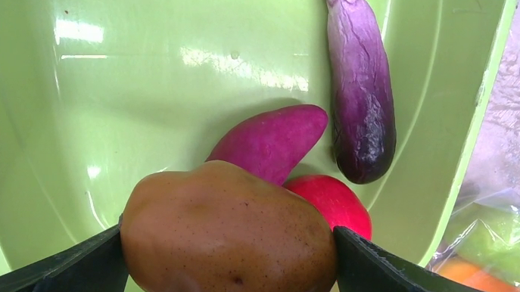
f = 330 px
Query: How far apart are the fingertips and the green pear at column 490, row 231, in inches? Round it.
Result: 10 in.
